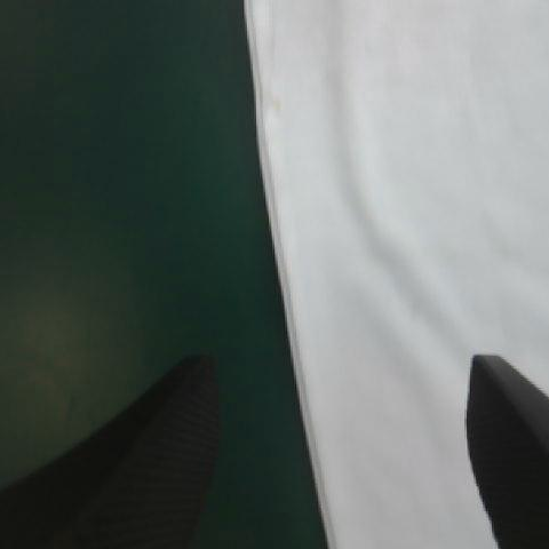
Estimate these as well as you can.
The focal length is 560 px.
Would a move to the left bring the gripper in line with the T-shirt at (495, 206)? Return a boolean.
False
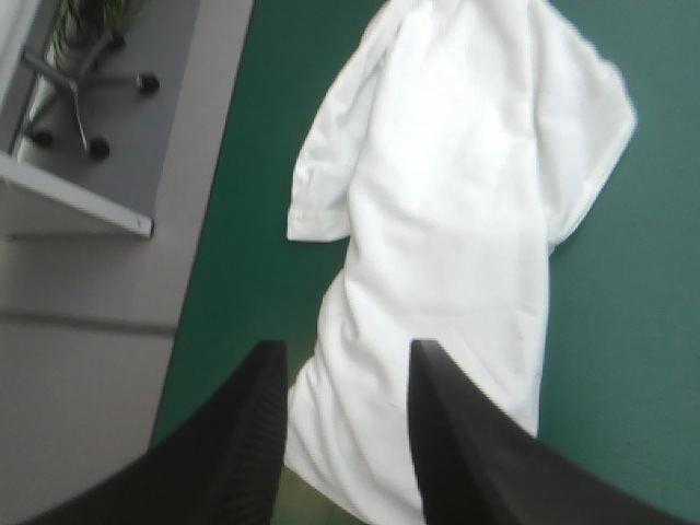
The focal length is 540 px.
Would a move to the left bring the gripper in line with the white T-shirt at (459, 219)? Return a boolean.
False
